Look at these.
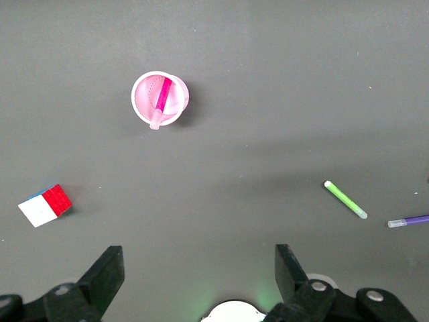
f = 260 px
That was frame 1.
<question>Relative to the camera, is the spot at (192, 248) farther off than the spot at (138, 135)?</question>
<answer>Yes</answer>
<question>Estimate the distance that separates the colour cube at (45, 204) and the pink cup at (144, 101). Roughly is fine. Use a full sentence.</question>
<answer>Measured point to point, the colour cube at (45, 204) and the pink cup at (144, 101) are 12 inches apart.</answer>
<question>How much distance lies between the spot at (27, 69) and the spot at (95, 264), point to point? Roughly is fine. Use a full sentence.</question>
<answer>In the real scene, the spot at (27, 69) and the spot at (95, 264) are separated by 22 inches, point to point.</answer>
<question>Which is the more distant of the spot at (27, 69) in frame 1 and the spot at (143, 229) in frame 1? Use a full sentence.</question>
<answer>From the camera's viewpoint, the farther of the spot at (27, 69) in frame 1 and the spot at (143, 229) in frame 1 is the spot at (143, 229) in frame 1.</answer>
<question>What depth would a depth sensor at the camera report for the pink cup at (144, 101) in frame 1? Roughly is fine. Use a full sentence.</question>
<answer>The depth of the pink cup at (144, 101) in frame 1 is 19 inches.</answer>
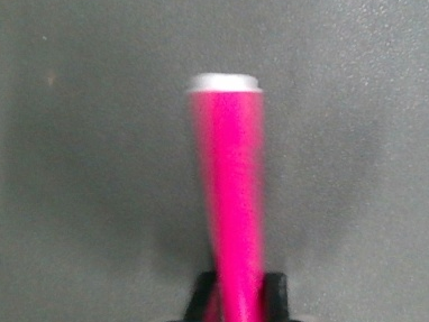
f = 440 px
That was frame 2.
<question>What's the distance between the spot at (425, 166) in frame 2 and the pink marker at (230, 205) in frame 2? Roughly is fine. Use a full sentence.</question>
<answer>The segment joining the spot at (425, 166) in frame 2 and the pink marker at (230, 205) in frame 2 has a length of 3 inches.</answer>
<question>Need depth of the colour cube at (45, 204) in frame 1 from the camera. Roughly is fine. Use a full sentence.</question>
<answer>The scene depth at the colour cube at (45, 204) in frame 1 is 21 inches.</answer>
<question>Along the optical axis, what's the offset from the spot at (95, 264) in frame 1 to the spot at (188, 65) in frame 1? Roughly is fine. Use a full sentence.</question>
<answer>Compared with the spot at (95, 264) in frame 1, the spot at (188, 65) in frame 1 is farther from the lens by 15 inches.</answer>
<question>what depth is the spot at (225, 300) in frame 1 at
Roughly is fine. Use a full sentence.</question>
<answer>The camera sees the spot at (225, 300) in frame 1 at a depth of 27 inches.</answer>
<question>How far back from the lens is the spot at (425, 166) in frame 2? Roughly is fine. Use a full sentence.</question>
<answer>From where the picture was taken, the spot at (425, 166) in frame 2 is about 6 inches away.</answer>
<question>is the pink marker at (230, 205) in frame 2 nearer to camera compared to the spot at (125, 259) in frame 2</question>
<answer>Yes</answer>
